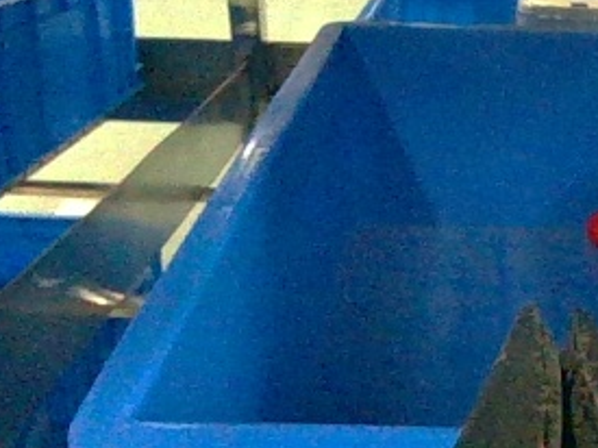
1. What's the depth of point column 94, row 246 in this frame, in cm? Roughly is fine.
69 centimeters
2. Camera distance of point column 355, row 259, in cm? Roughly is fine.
68 centimeters
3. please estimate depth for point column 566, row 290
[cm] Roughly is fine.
63 centimeters
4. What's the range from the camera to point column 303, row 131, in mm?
507 millimeters
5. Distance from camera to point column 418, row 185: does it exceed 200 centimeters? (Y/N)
N
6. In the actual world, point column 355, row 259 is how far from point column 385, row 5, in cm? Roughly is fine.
36 centimeters
